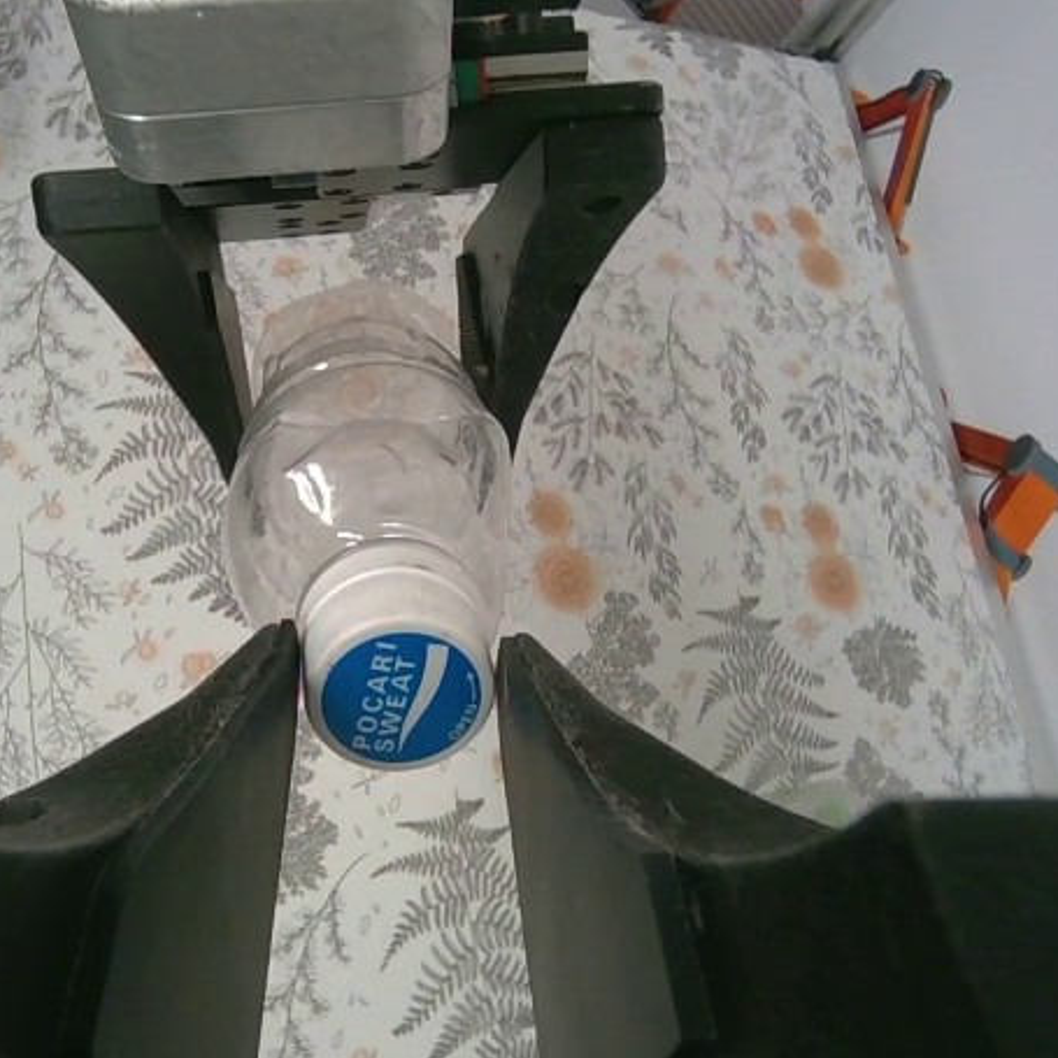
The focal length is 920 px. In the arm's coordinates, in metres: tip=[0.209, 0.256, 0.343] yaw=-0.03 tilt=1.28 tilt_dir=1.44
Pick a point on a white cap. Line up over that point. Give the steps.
White cap: at (394, 624)
Where the gripper would land: (396, 651)
Gap right in the image ~ -0.006 m
Gap up in the image ~ -0.001 m
Image right, in the arm's axes = (cos(yaw), sin(yaw)) = (cos(-0.03), sin(-0.03)) = (1.000, -0.030)
Image up, in the arm's axes = (-sin(yaw), cos(yaw)) = (0.030, 1.000)
Move = gap right * image right + gap up * image up = -0.006 * (1.000, -0.030) + (-0.001) * (0.030, 1.000) = (-0.006, -0.001) m
Goal = tip + move = (0.209, 0.256) + (-0.006, -0.001) = (0.203, 0.255) m
Length of the move = sqrt((-0.006)**2 + (-0.001)**2) = 0.006 m
Lined up to begin with (within 0.02 m)? 0.006 < 0.02, so yes
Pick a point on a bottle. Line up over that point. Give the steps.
Bottle: at (368, 501)
Where the gripper would land: (396, 651)
Gap right in the image ~ -0.005 m
Gap up in the image ~ 0.027 m
Image right, in the arm's axes = (cos(yaw), sin(yaw)) = (cos(-0.03), sin(-0.03)) = (1.000, -0.030)
Image up, in the arm's axes = (-sin(yaw), cos(yaw)) = (0.030, 1.000)
Move = gap right * image right + gap up * image up = -0.005 * (1.000, -0.030) + 0.027 * (0.030, 1.000) = (-0.004, 0.027) m
Goal = tip + move = (0.209, 0.256) + (-0.004, 0.027) = (0.205, 0.283) m
Length of the move = sqrt((-0.004)**2 + 0.027**2) = 0.027 m
Lined up to begin with (within 0.02 m)? 0.027 >= 0.02, so no
